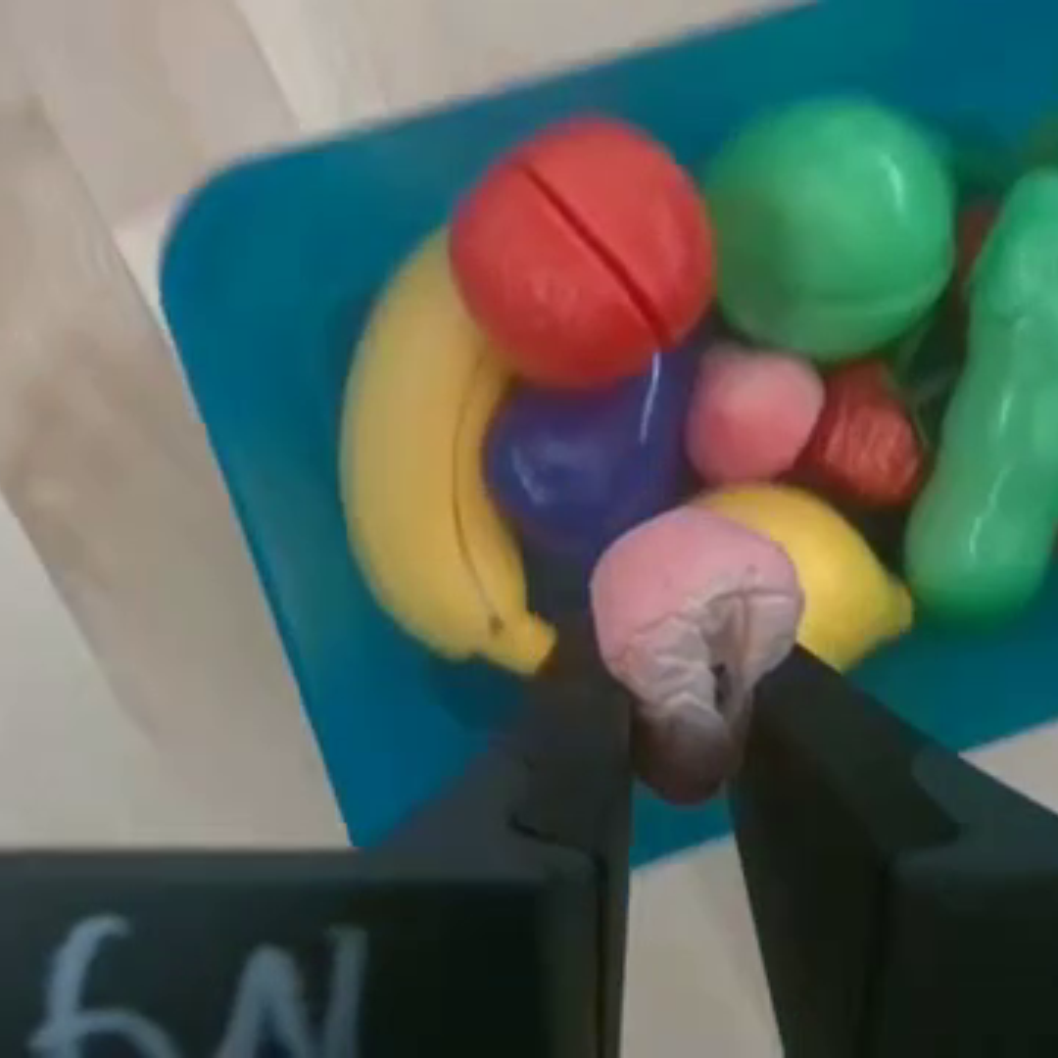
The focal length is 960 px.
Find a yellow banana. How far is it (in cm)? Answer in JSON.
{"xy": [436, 548], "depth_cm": 18.4}
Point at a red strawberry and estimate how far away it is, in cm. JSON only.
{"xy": [859, 459], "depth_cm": 19.4}
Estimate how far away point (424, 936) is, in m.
0.035
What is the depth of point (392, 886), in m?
0.035
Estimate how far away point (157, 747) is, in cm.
20.9
